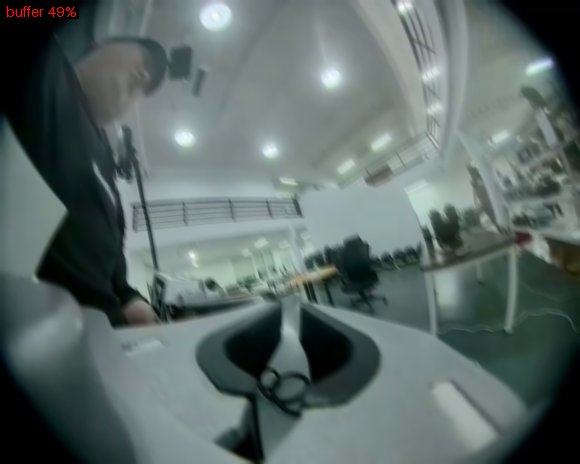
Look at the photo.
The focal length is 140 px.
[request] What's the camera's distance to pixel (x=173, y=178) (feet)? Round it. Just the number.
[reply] 7
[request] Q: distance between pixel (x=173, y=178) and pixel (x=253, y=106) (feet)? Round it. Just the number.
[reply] 7
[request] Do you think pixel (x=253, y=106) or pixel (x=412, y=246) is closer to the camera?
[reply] pixel (x=253, y=106)
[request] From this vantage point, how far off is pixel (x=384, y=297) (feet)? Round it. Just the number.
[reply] 5
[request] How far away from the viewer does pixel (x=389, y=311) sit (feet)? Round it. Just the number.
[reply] 4
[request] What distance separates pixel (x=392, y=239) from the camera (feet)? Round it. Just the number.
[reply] 10
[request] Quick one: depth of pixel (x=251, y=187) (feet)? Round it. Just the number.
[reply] 10
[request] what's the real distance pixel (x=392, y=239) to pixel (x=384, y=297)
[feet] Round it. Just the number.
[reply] 6
